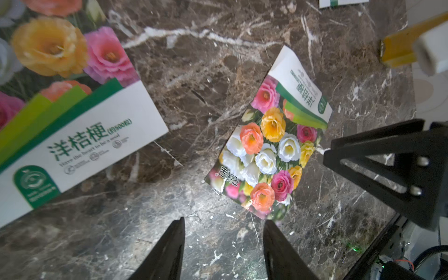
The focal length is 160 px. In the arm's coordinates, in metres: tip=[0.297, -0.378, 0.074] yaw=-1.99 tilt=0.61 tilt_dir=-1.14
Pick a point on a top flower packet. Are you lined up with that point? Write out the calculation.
Top flower packet: at (255, 172)
Where the gripper would land if lowered straight down: (195, 194)
Gap right in the picture ≈ 0.069 m
Gap up in the picture ≈ 0.014 m
Picture right, in the arm's axes = (cos(yaw), sin(yaw)) = (cos(-1.99), sin(-1.99)) = (-0.407, -0.913)
Picture up, in the arm's axes = (-sin(yaw), cos(yaw)) = (0.913, -0.407)
Move = gap right × picture right + gap up × picture up = 0.069 × (-0.407, -0.913) + 0.014 × (0.913, -0.407) = (-0.015, -0.069) m
Goal = tip + move = (0.297, -0.378) + (-0.015, -0.069) = (0.282, -0.447) m
Distance to move = √((-0.015)² + (-0.069)²) = 0.071 m
Lined up (within 0.02 m)? 0.071 ≥ 0.02, so no
